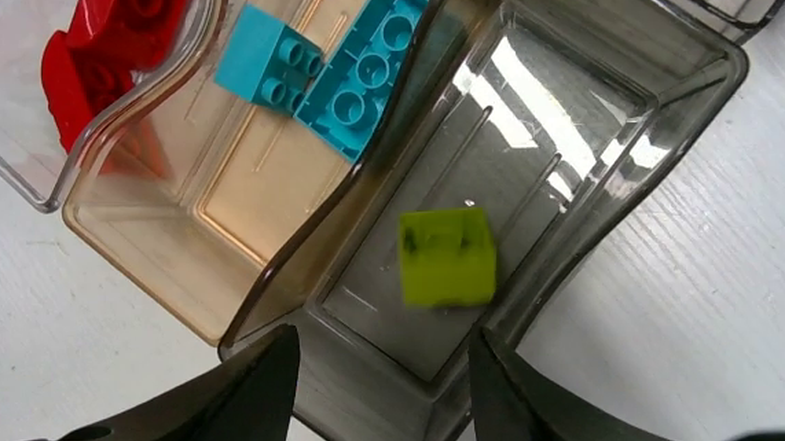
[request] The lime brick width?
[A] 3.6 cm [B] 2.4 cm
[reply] [A]
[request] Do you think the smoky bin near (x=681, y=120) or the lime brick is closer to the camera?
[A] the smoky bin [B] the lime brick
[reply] [A]
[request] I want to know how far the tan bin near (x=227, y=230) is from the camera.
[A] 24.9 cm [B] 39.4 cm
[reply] [A]
